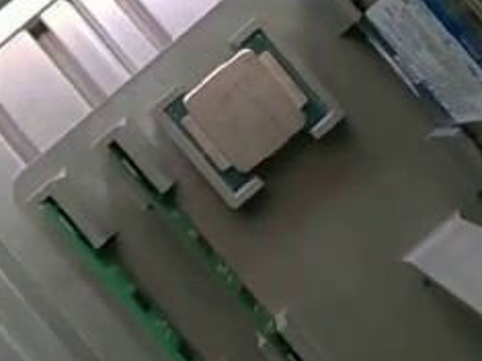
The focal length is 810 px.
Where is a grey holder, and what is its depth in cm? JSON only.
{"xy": [382, 214], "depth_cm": 36.3}
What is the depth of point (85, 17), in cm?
37.5
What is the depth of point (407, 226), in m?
0.363
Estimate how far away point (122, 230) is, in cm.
36.3
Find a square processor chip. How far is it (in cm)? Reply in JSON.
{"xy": [251, 111], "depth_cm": 35.0}
